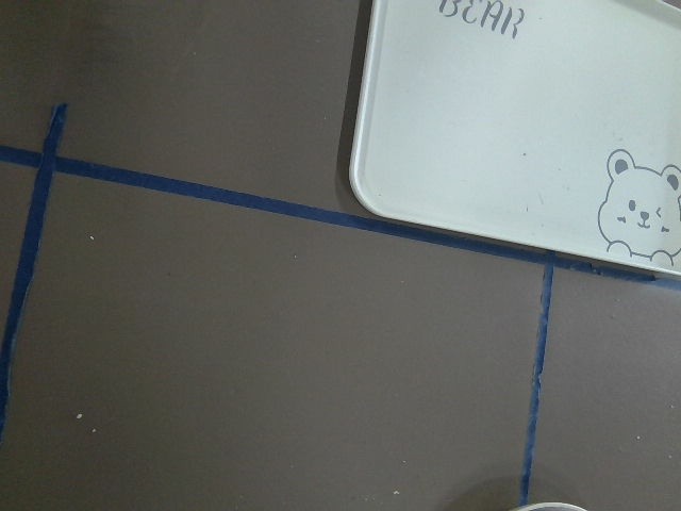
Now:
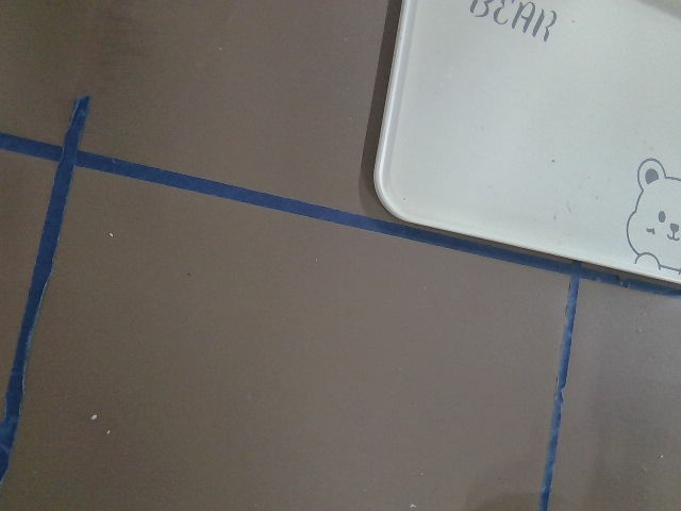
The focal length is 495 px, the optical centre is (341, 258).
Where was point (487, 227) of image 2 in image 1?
[462, 220]
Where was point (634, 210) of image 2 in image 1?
[605, 199]
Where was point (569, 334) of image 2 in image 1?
[545, 322]
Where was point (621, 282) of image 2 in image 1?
[594, 270]
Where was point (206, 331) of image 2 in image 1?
[189, 329]
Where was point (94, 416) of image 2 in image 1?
[79, 415]
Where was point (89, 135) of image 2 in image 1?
[68, 141]
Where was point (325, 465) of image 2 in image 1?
[309, 456]
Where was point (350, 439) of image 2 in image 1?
[333, 430]
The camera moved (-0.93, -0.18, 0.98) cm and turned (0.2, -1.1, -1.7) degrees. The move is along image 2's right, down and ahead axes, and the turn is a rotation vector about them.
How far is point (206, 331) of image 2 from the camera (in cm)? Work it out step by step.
In image 1: (189, 329)
Lens distortion: small
With the camera's turn undone = (189, 329) rotated by (-0.2, 1.1, 1.7) degrees = (197, 326)
Shift in x = 197 - 206 = -9 px, too small to triangulate
Depth by eye ≈ 33.1 cm
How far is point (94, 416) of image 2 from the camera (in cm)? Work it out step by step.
In image 1: (79, 415)
Lens distortion: small
With the camera's turn undone = (79, 415) rotated by (-0.2, 1.1, 1.7) degrees = (86, 408)
Shift in x = 86 - 94 = -8 px, too small to triangulate
Depth by eye ≈ 30.9 cm
